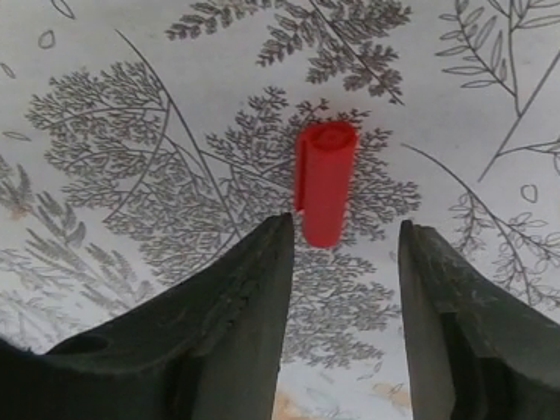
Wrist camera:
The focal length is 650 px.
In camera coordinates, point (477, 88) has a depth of 13.8 cm.
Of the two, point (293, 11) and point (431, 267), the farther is point (293, 11).
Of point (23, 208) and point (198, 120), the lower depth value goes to point (198, 120).
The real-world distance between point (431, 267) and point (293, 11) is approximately 6.1 cm.
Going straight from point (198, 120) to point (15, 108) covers 5.1 cm.
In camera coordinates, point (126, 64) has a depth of 15.7 cm.
